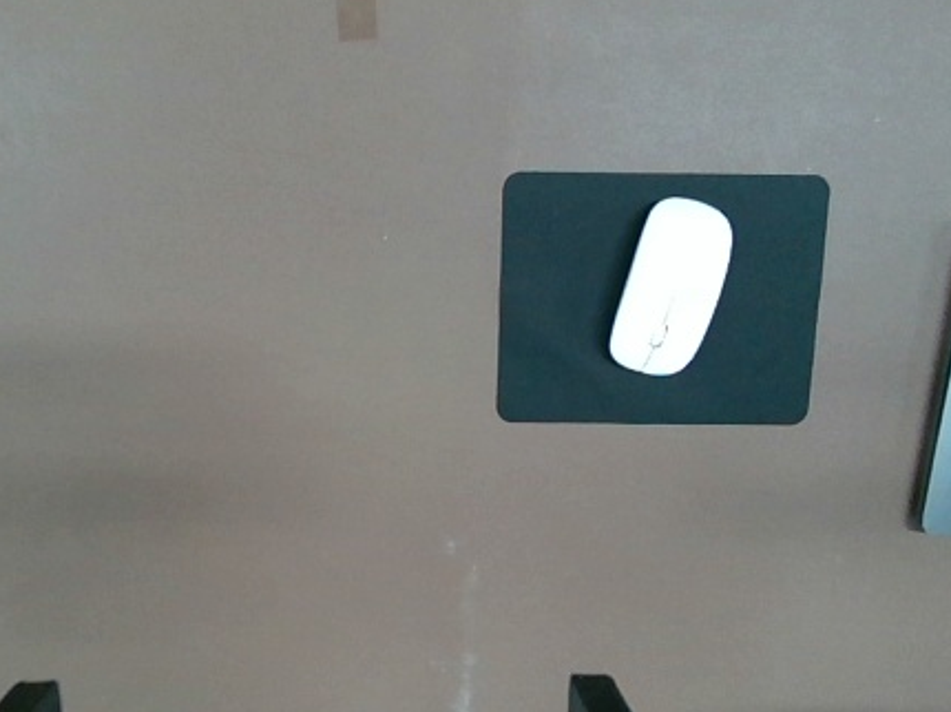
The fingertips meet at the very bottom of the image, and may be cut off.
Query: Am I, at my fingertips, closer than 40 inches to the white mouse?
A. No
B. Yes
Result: B. Yes
